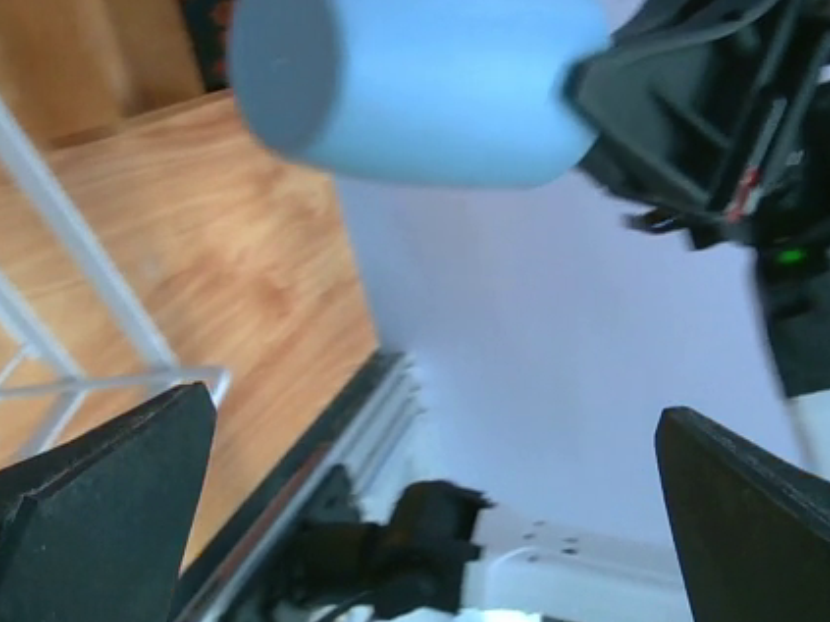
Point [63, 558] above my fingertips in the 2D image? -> No.
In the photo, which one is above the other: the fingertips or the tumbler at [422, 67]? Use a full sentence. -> In the photo, the tumbler at [422, 67] is above the fingertips.
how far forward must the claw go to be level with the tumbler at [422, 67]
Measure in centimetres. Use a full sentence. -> Along where the gripper points, the separation between its tips and the tumbler at [422, 67] is 9.3cm.
